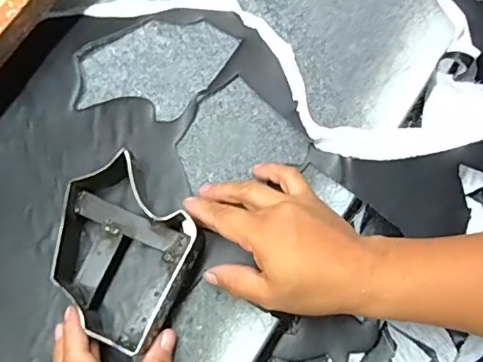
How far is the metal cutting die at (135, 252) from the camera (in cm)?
39.7
